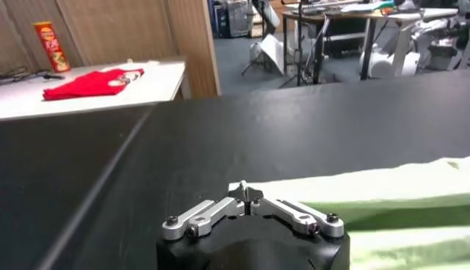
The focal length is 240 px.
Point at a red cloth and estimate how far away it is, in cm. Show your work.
Location: (98, 84)
Edge pixels: (46, 89), (131, 80)
Span in the image = √((131 − 46)² + (89 − 80)²) = 85 px
Real span ≈ 27.2 cm
Depth = focal length × real span ÷ span in the image = 240 × 27.2 ÷ 85 = 76.8 cm
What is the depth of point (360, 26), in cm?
354.7
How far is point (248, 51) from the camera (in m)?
4.605
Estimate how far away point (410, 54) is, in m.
2.509
